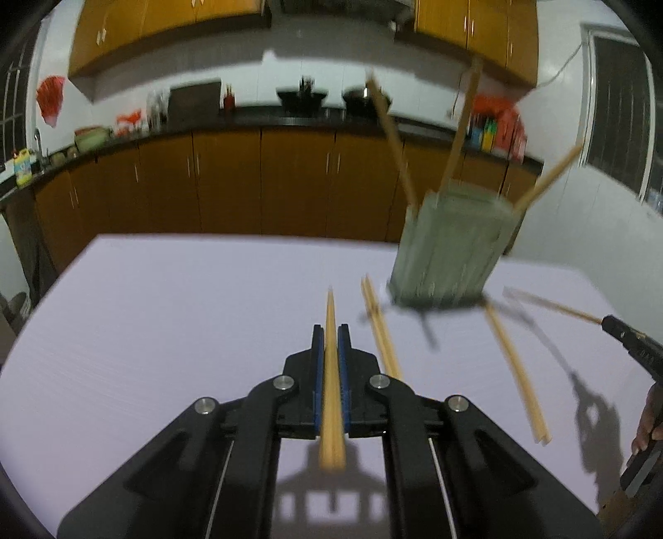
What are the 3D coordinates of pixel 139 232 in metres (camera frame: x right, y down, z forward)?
(-1.285, -0.259, 1.341)

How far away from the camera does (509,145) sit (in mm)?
1407

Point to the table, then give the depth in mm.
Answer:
[166, 315], 253 mm

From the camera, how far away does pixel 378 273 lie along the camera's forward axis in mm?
366

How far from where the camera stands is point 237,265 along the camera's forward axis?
1.124 ft

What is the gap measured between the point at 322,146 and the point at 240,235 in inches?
28.15

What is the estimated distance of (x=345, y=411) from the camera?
0.238 ft

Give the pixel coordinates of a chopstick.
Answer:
(330,324)

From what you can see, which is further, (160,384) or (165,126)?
(165,126)

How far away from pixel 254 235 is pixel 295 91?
0.896m

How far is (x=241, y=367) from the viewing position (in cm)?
22.1

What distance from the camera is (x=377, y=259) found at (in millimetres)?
392

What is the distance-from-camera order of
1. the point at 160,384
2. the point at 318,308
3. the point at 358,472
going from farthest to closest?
the point at 318,308
the point at 160,384
the point at 358,472

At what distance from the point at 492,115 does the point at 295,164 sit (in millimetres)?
1613

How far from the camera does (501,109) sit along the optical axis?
1356 mm

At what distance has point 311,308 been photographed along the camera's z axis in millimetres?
295

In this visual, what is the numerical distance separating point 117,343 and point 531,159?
7.769 feet

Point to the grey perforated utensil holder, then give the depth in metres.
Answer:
(452, 248), 0.254 metres

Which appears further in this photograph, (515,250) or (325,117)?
(515,250)

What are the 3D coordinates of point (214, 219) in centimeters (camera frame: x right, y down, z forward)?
(-69.0, -30.8, 138.4)
